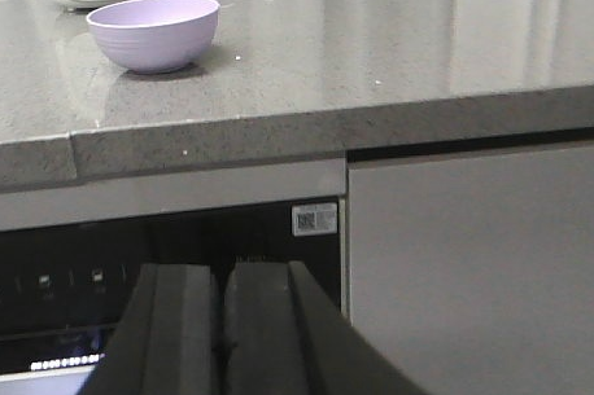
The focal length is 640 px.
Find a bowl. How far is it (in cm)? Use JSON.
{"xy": [153, 34], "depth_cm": 59.5}
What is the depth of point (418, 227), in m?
0.580
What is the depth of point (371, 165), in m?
0.558
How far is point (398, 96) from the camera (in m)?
0.536
